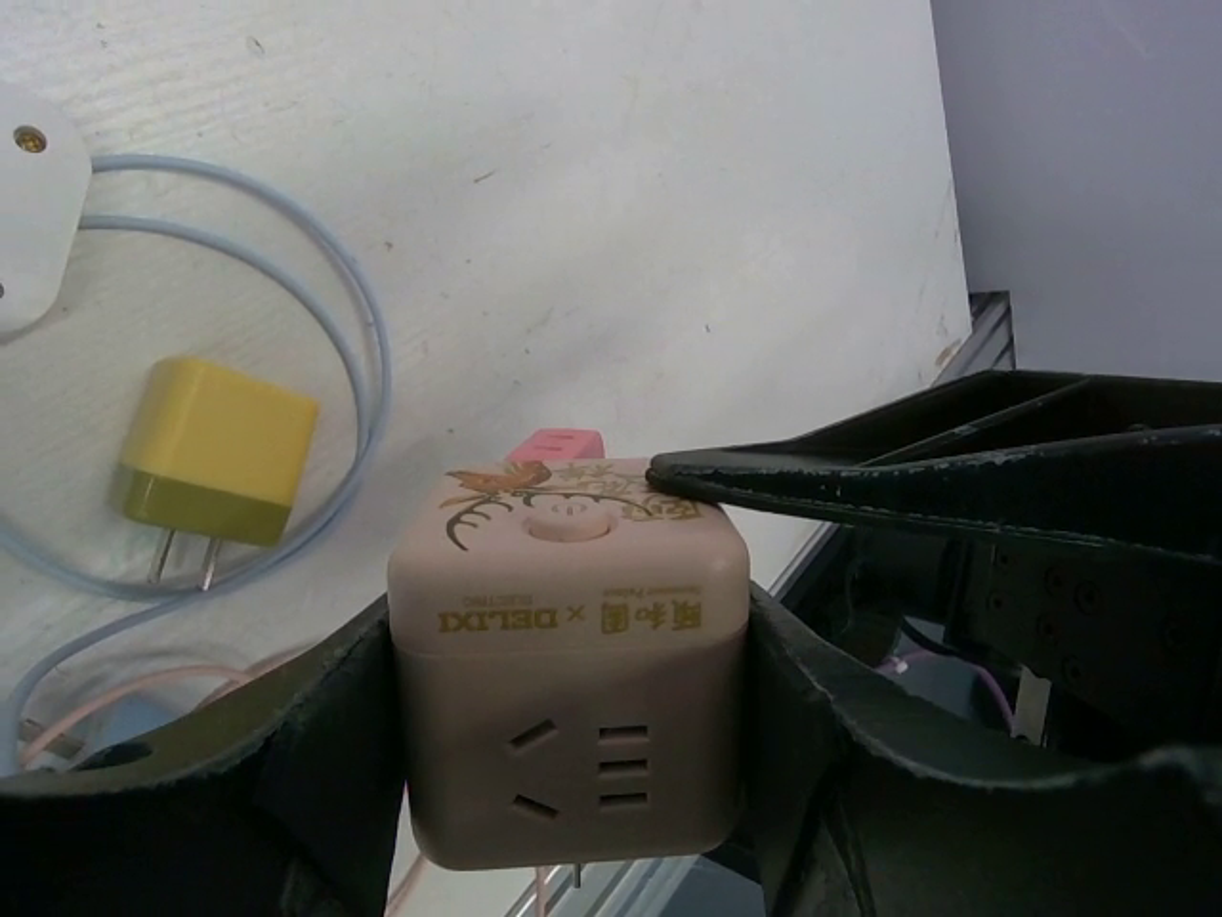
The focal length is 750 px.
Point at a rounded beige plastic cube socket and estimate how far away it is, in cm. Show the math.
Location: (564, 734)
Edges: (398, 664), (741, 664)
Apparent size = 741 - 398 = 343 px
True size ≈ 5.1 cm
Depth = focal length × true size / apparent size = 750 × 5.1 / 343 = 11.2 cm
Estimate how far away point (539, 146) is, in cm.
28.9
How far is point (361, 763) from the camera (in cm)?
9.7
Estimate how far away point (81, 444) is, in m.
0.20
